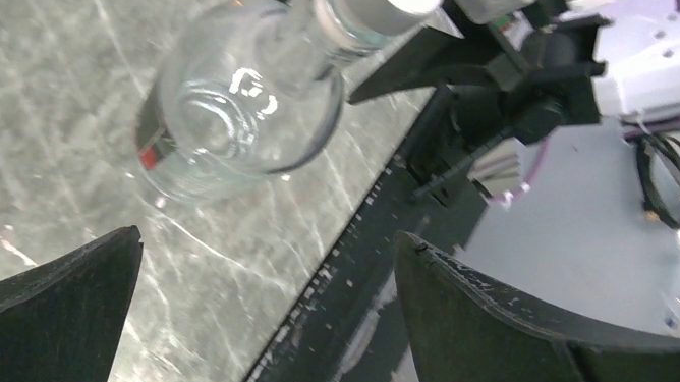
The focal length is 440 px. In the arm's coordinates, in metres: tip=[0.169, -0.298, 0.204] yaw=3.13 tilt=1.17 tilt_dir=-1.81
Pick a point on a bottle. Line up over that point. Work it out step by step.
Bottle: pixel (241, 109)
Going straight down, the gripper lands at: (151, 264)
Offset right in the image ≈ 0.003 m
Offset up in the image ≈ 0.061 m
Image right, in the arm's axes = (cos(yaw), sin(yaw)) = (cos(3.13), sin(3.13)) = (-1.000, 0.012)
Image up, in the arm's axes = (-sin(yaw), cos(yaw)) = (-0.012, -1.000)
Move = offset right × image right + offset up × image up = 0.003 × (-1.000, 0.012) + 0.061 × (-0.012, -1.000) = (-0.004, -0.061) m
Goal = tip + move = (0.169, -0.298) + (-0.004, -0.061) = (0.165, -0.359) m
Distance to move = √((-0.004)² + (-0.061)²) = 0.061 m
Lined up before moving (within 0.02 m)? 0.061 ≥ 0.02, so no
